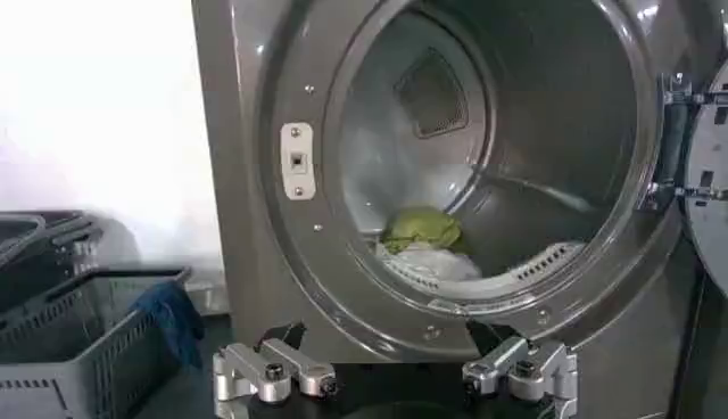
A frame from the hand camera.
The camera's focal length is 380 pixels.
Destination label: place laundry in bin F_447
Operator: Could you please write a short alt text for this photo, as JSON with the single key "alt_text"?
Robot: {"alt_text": "A robot gripper in front of an open grey laundry machine with a few fabric items inside, beside a plastic basket."}
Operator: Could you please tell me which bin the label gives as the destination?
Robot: F_447
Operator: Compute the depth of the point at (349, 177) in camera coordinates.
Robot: 13.0 cm
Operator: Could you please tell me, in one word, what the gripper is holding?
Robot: Nothing
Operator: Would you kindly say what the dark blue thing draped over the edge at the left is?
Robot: A piece of cloth
